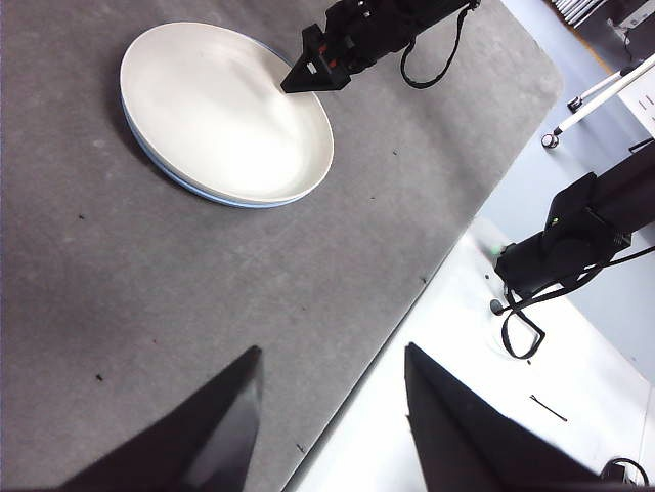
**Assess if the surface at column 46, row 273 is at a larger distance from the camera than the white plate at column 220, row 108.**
no

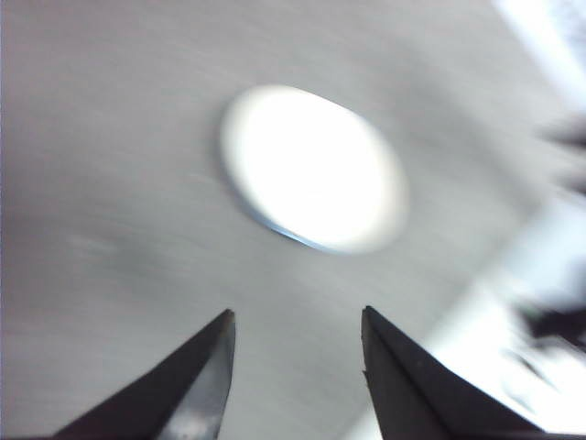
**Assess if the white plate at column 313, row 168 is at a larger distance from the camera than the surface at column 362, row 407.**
yes

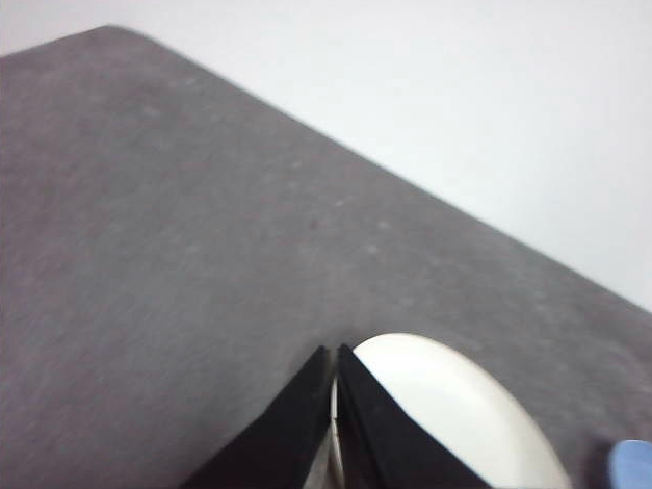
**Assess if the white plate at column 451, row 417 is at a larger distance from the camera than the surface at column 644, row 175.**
no

